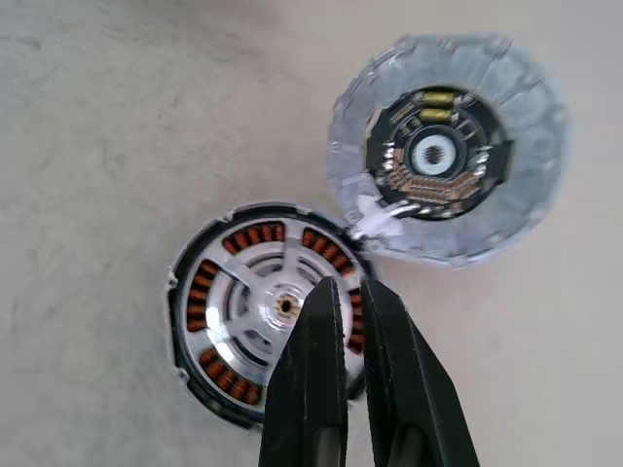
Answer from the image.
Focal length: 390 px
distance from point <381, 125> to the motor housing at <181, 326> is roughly 9.1 cm
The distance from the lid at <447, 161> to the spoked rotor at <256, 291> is 7.5 cm.
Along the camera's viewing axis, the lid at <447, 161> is 12.5 cm out.
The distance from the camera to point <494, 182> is 12.1 cm.
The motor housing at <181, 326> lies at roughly 11.7 cm from the camera.
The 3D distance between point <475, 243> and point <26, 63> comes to 20.9 cm.
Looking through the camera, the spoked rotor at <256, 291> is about 12.5 cm away.
